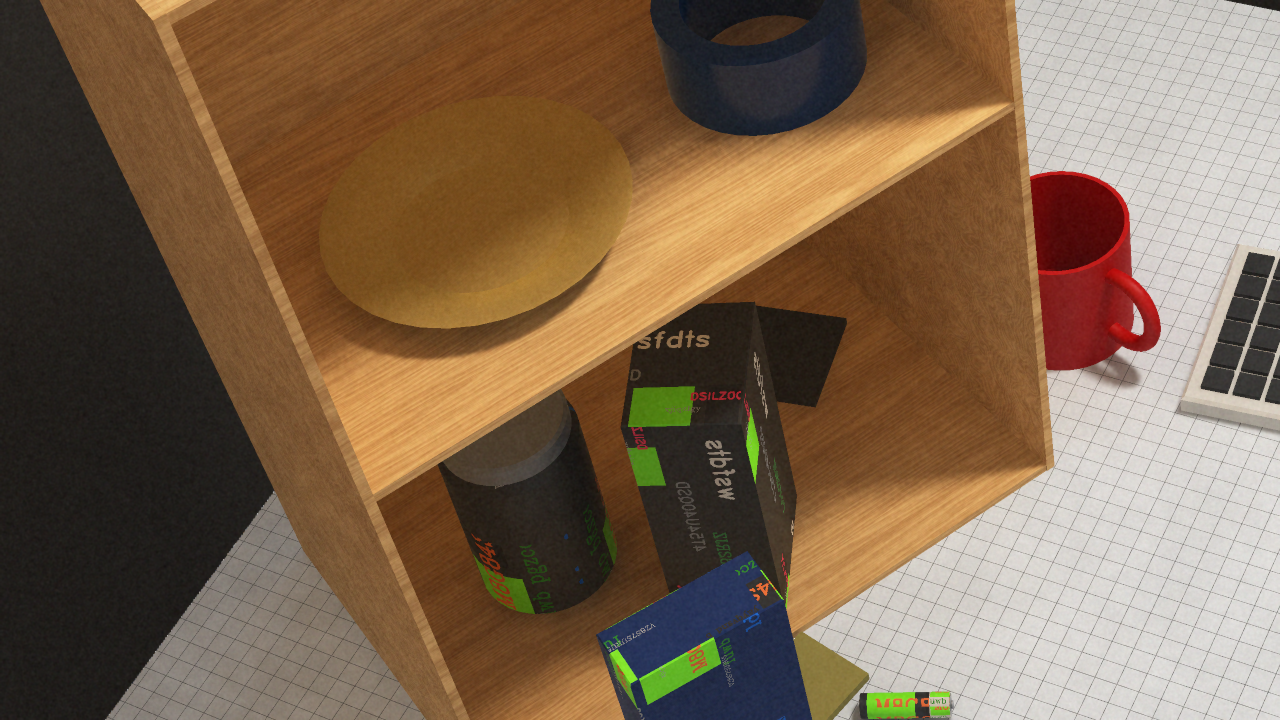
> Distance to the mug seen at (x=1094, y=290) exceeds distance to the plate seen at (x=475, y=212) by how much? Roughly is fine.
0.2 metres.
> Distance to the battery seen at (x=906, y=705) exceeds distance to the spot at pixel (x=158, y=88) by how much? Roughly is fine.
0.4 metres.
> Depth estimate for the spot at pixel (x=495, y=485), please. Roughly is fine.
1.3 metres.
> Work out how far the box seen at (x=710, y=445) is from the camera's viewpoint. Roughly is fine.
1.3 metres.
> The spot at pixel (x=478, y=239) and the mug seen at (x=1094, y=290): distance? Roughly is fine.
0.4 metres.
> Estimate how far from the lens the spot at pixel (x=369, y=512) is. Roughly is fine.
1.1 metres.
